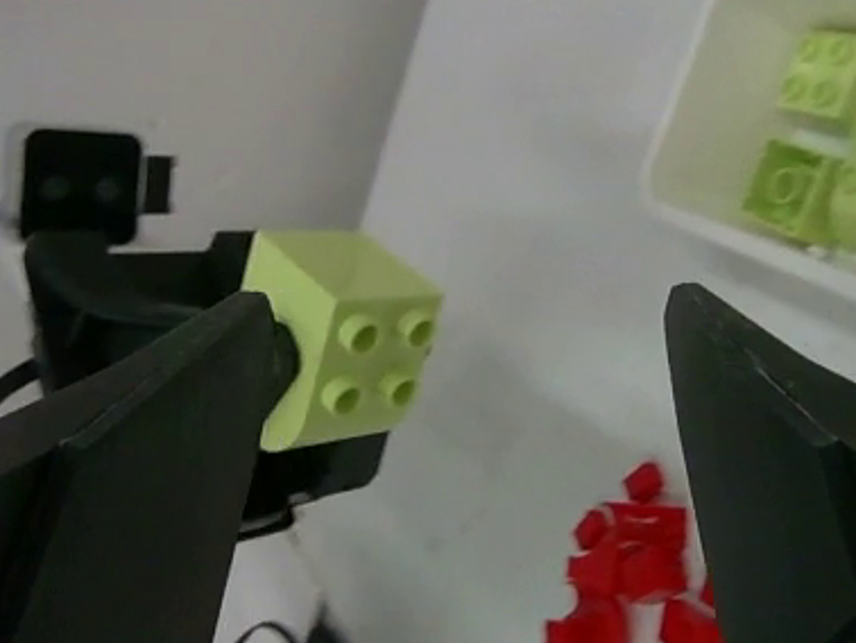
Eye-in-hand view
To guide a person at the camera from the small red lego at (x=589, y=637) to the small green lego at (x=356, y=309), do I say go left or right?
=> left
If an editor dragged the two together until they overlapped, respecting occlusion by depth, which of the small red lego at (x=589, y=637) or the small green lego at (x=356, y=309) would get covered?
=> the small red lego
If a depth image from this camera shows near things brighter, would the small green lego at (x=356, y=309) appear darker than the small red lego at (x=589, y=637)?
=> no
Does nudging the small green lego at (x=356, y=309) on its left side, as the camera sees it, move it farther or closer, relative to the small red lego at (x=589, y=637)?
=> closer
